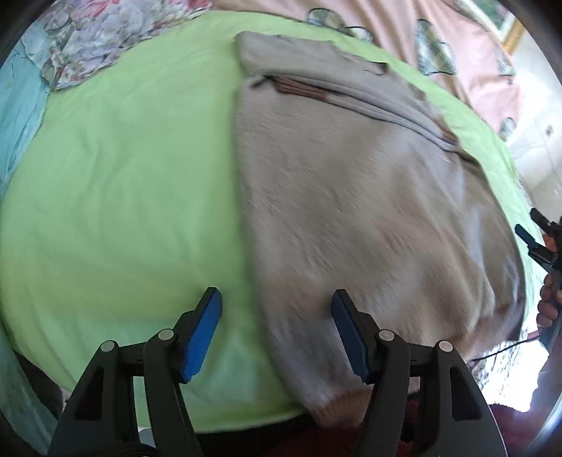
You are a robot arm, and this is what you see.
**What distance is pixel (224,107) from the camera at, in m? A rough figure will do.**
0.18 meters

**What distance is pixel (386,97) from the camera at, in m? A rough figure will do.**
0.25 meters

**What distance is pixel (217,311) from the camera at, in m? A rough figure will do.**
0.11 meters

